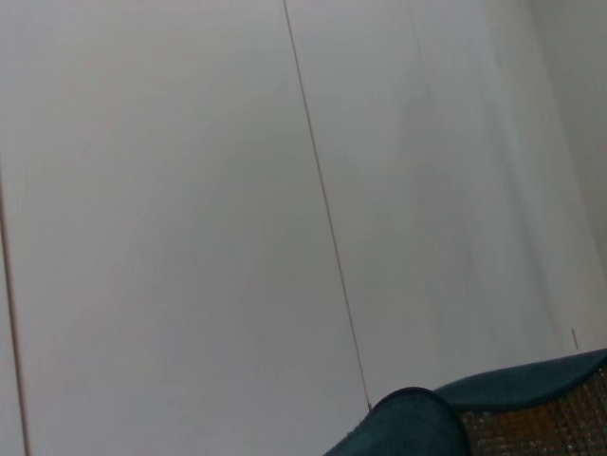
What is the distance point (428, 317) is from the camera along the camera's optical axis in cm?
80.9

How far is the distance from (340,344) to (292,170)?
207 mm

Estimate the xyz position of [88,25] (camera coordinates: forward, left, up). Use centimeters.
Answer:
(51.3, 18.3, 18.1)

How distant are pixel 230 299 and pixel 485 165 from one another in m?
0.720

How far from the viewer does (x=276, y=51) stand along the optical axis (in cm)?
71.0

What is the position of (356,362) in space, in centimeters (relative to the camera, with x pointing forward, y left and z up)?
(66.8, -6.8, -15.2)

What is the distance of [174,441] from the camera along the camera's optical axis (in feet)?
1.546

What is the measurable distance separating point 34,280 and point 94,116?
5.99 inches

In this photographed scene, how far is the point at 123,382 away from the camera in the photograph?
1.480ft

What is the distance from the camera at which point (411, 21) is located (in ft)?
3.372

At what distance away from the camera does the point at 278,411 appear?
0.562m

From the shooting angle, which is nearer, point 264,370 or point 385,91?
point 264,370

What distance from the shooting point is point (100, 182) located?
48.0cm

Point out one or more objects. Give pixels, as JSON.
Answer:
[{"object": "bag", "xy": [493, 419]}]

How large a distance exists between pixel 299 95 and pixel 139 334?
37.8 centimetres

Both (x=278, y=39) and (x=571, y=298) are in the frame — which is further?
(x=571, y=298)

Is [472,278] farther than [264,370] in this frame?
Yes

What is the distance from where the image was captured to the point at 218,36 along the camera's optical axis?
0.637m
